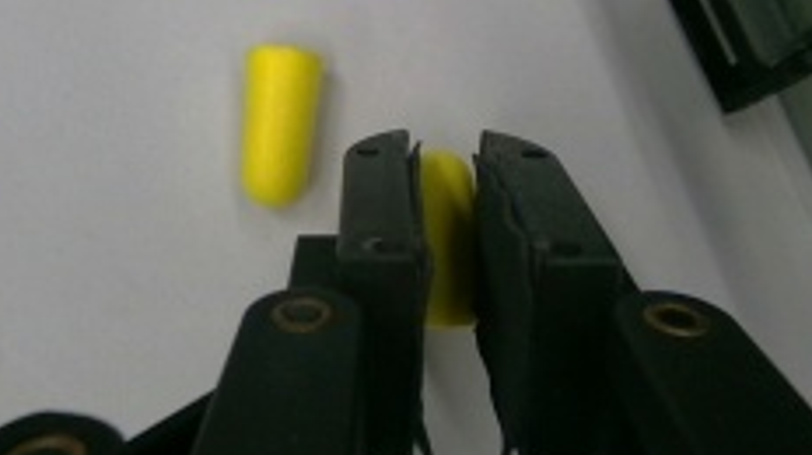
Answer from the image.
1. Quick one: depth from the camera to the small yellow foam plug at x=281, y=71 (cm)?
About 11.8 cm.
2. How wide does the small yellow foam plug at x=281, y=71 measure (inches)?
About 0.4 in.
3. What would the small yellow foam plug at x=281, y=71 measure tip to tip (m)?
About 0.024 m.
